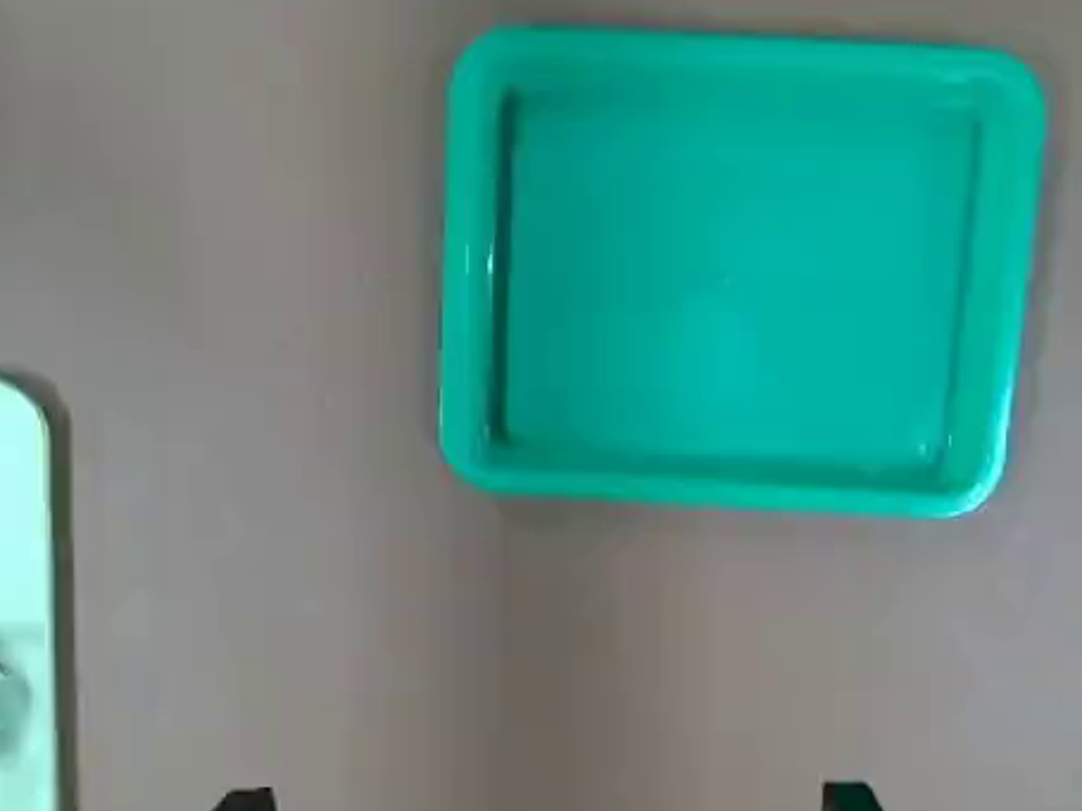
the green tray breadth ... 33.8 cm
